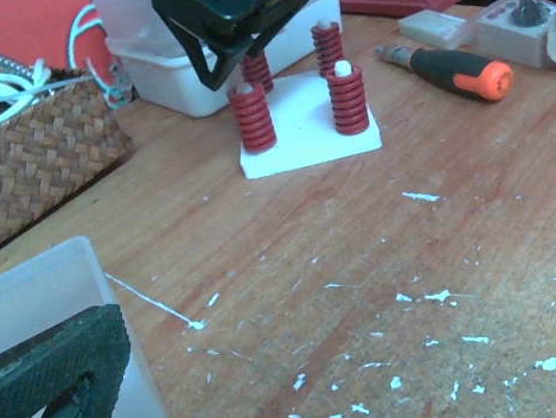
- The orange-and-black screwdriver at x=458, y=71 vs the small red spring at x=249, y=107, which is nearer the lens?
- It's the small red spring.
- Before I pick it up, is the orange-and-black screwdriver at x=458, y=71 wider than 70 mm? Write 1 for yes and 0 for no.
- 0
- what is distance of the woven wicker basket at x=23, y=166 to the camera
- 365 mm or so.
